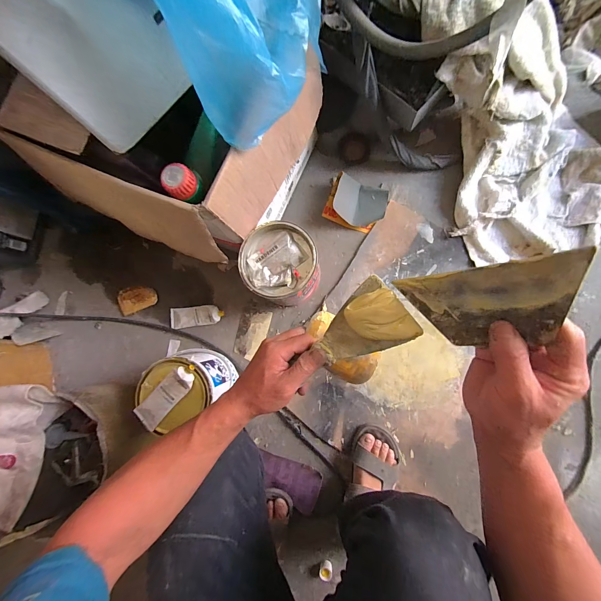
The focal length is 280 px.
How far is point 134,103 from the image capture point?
38.5 cm

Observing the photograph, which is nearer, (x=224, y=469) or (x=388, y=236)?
(x=224, y=469)

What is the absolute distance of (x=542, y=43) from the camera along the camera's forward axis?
515 millimetres

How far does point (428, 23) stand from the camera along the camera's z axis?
48.0cm

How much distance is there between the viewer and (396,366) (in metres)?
0.64

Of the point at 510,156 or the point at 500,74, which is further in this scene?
the point at 510,156

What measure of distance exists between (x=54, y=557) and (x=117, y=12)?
21.45 inches

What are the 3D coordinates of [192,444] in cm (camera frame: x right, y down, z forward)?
(-11.9, 15.9, 31.3)

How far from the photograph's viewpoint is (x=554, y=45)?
0.52 meters

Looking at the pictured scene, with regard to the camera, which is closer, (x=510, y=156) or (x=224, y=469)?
(x=224, y=469)

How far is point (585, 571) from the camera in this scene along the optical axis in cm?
23.6

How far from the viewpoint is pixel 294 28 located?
0.41m

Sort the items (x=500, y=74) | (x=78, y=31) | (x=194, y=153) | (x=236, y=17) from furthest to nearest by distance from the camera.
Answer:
(x=500, y=74), (x=194, y=153), (x=78, y=31), (x=236, y=17)

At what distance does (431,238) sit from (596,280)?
360 millimetres

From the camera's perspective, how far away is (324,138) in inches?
28.04

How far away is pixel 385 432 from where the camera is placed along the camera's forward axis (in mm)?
622

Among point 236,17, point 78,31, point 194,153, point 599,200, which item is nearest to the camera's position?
point 236,17

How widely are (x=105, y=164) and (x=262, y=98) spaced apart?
0.995 feet

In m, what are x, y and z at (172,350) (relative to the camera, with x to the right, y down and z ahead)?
(-0.321, 0.125, 0.715)

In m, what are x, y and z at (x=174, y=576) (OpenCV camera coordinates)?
(-0.155, 0.338, 0.349)

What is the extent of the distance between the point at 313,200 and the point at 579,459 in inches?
31.76

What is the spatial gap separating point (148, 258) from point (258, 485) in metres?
0.61

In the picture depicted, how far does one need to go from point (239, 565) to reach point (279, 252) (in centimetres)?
47.8
